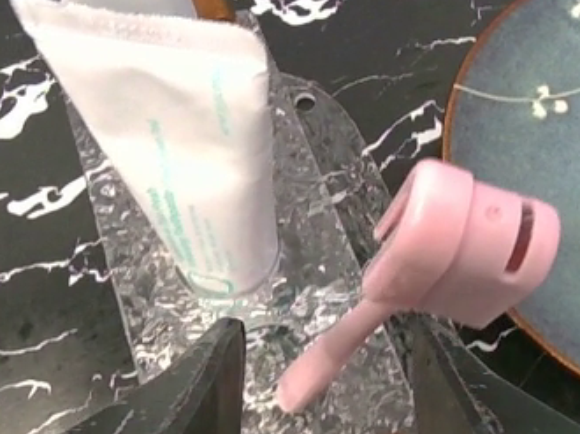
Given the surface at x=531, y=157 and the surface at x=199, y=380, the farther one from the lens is the surface at x=531, y=157.
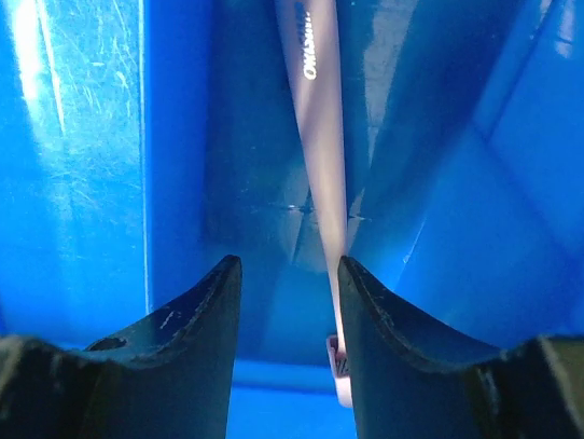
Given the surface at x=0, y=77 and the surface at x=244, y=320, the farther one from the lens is the surface at x=244, y=320.
